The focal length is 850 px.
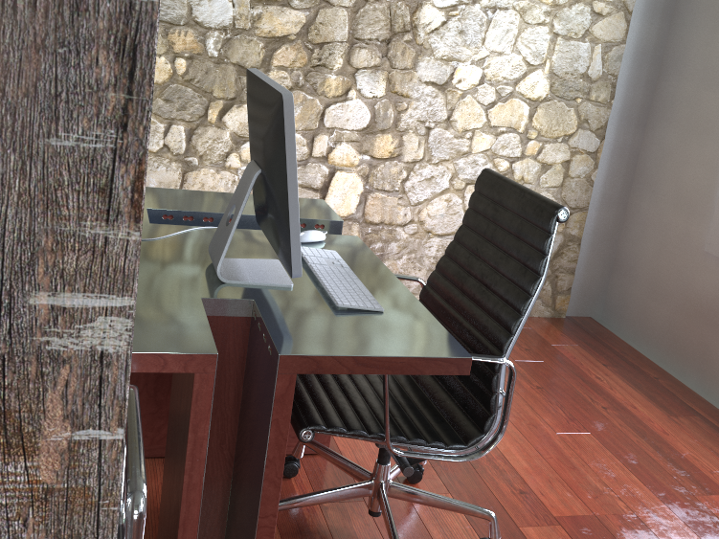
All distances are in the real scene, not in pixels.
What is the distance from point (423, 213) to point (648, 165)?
3.83ft

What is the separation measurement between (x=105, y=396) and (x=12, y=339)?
0.10 meters

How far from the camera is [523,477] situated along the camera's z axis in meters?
2.83

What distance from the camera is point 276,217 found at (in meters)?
1.92

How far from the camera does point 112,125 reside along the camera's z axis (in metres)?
0.70

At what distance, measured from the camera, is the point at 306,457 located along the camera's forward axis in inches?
108

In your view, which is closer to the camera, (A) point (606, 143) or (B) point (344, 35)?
(B) point (344, 35)

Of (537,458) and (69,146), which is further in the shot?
(537,458)

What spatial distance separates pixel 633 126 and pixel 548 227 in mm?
2430

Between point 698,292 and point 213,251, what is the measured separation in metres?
2.57

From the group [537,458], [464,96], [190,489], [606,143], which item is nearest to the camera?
[190,489]

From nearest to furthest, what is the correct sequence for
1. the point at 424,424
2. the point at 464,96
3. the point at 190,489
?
the point at 190,489 → the point at 424,424 → the point at 464,96

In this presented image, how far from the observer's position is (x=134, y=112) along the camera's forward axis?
0.70 m

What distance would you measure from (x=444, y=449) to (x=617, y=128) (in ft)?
8.58

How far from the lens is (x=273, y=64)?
3.56 m

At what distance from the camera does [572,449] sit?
3073 millimetres

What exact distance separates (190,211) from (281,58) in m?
1.23

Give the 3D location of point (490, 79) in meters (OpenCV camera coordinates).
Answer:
(0.60, -0.87, 3.88)

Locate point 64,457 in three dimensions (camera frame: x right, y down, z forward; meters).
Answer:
(-0.27, 0.17, 0.78)

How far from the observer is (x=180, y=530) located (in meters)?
1.75

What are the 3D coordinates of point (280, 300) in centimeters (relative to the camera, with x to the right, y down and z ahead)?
(-18, 7, 197)

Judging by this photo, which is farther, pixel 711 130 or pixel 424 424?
pixel 711 130

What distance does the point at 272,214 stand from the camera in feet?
6.38
